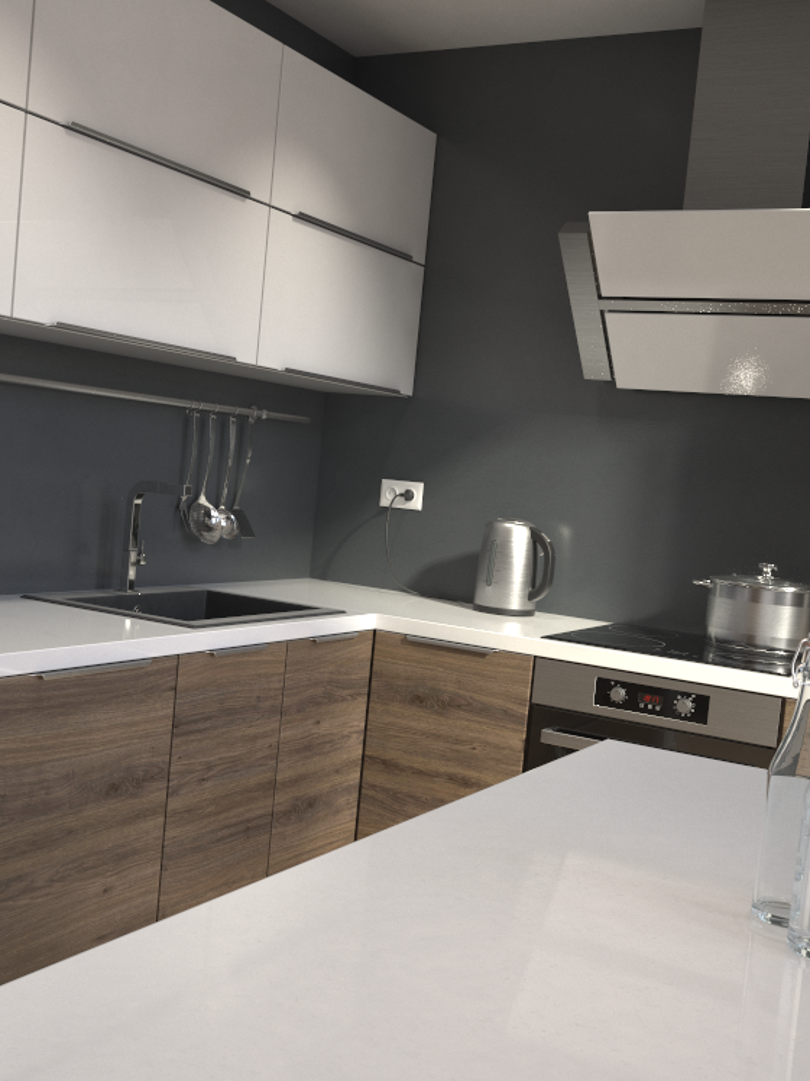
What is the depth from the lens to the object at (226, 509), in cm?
360.8
